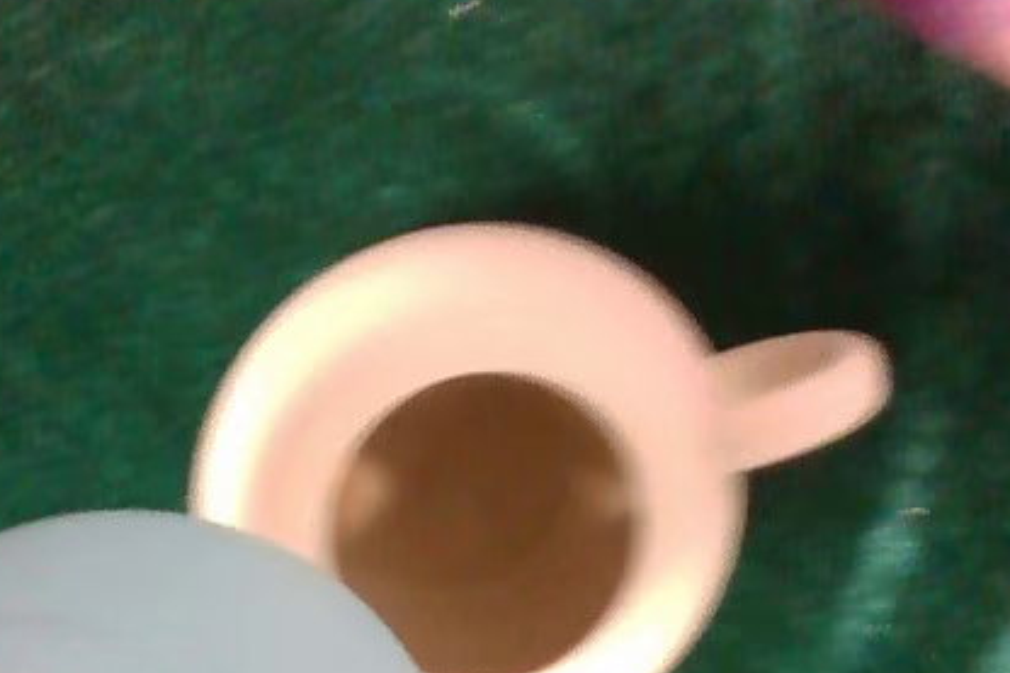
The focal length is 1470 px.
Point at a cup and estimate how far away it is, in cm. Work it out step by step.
Location: (484, 421)
Endpoints: (322, 276), (720, 594)
Apparent span = sqrt((720 - 322)**2 + (594 - 276)**2) = 509 px
True span ~ 8.2 cm
Distance from the camera = focal length * true span / apparent span = 1470 * 8.2 / 509 = 23.7 cm
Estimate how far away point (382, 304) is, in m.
0.228
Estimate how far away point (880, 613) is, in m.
0.287
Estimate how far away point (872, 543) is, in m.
0.284
